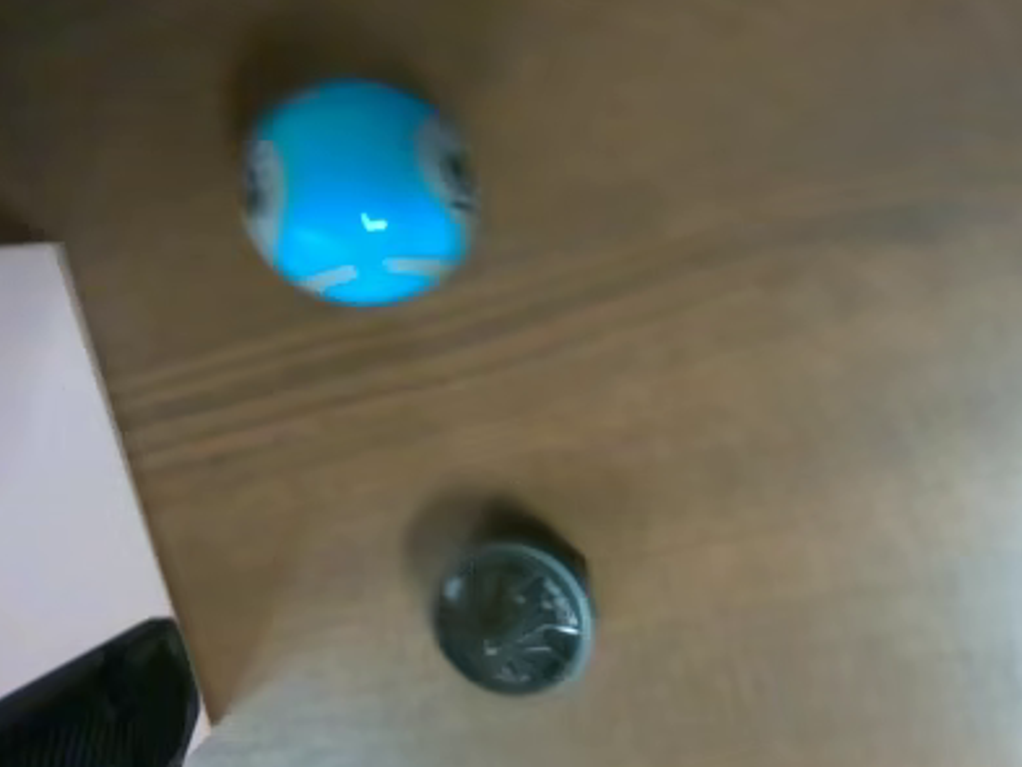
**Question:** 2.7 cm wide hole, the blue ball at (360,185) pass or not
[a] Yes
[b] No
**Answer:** [b]

